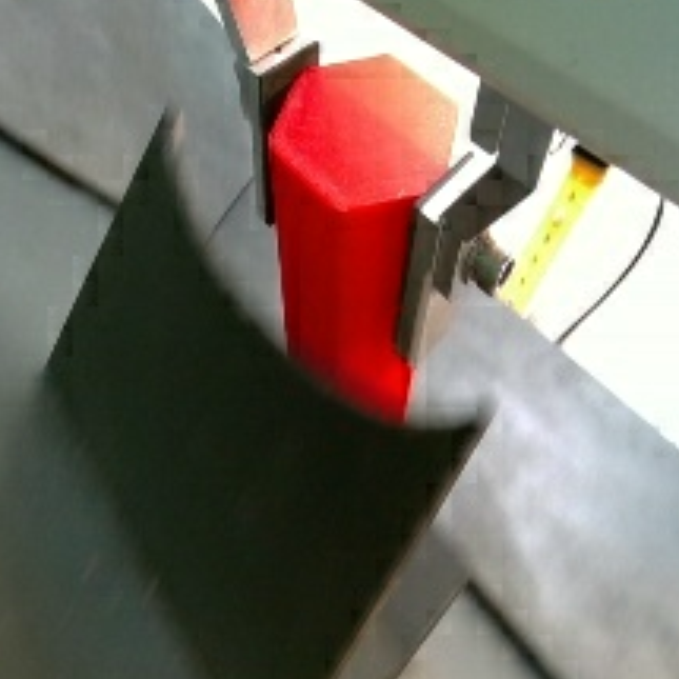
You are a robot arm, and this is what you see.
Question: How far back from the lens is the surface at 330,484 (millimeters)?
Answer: 105 mm

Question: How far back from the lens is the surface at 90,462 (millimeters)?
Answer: 139 mm

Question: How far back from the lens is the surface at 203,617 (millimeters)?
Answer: 114 mm

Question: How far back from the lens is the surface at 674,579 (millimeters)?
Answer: 314 mm

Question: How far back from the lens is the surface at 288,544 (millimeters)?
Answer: 107 mm

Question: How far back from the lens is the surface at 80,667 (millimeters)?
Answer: 91 mm

